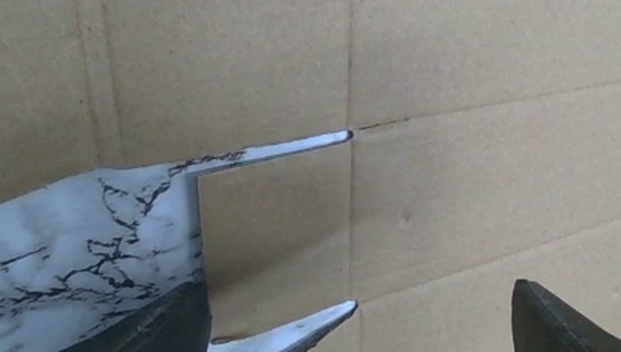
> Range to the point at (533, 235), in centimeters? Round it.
20 cm
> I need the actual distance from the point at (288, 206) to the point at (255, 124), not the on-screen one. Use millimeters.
22 mm
